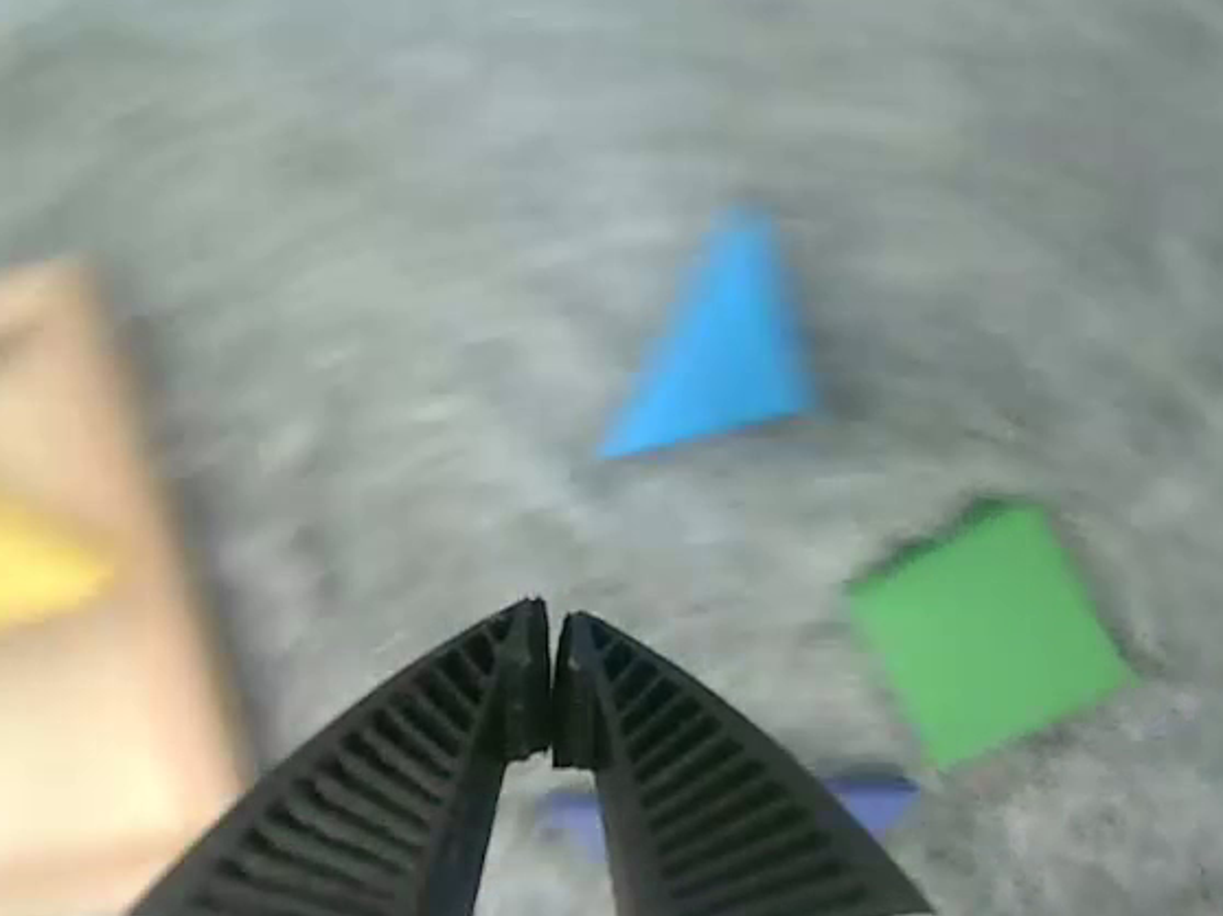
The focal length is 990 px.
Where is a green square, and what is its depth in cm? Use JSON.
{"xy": [983, 625], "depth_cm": 17.0}
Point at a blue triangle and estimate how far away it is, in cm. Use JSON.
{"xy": [724, 369], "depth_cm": 16.6}
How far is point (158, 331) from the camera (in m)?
0.180
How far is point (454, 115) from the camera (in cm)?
17.1
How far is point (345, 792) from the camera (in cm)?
9.1
